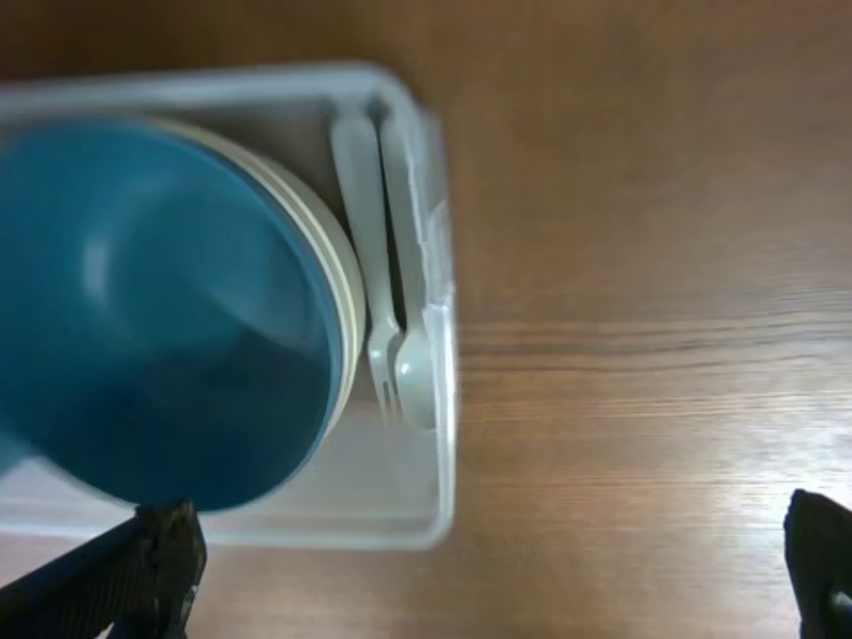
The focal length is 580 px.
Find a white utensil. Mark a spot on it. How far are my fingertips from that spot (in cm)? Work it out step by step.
Where the fingertips would meet: pixel (478, 529), depth ≈ 9.5 cm
White utensil: pixel (352, 126), depth ≈ 27.7 cm
Forward = object depth - fingertip depth = 27.7 - 9.5 = 18.2 cm
Right of the fingertips ≈ -6.1 cm
Down from the fingertips ≈ -12.7 cm
Distance = √(forward² + right² + down²) = √(18.2² + (-6.1)² + (-12.7)²) = 23.0 cm
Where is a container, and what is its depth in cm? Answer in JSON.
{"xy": [368, 497], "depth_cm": 35.8}
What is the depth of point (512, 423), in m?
0.328
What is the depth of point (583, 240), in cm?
28.8
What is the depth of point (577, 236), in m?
0.287
